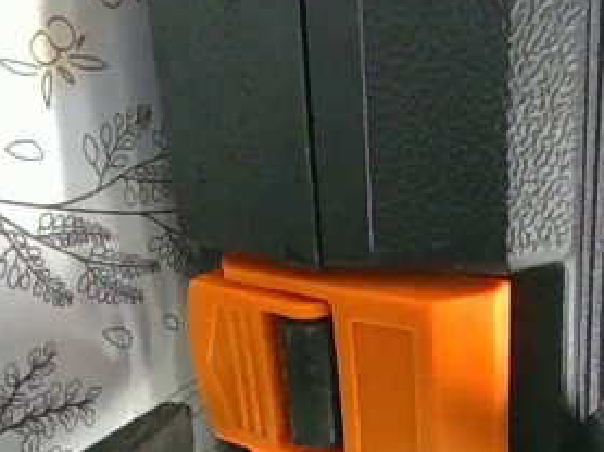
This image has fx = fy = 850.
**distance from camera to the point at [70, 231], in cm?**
14.1 cm

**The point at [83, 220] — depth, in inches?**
5.6 in

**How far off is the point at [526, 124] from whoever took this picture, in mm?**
112 mm

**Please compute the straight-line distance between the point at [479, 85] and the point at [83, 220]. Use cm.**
6.9 cm

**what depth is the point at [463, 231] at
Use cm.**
11.8 cm

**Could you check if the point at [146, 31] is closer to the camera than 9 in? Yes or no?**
yes

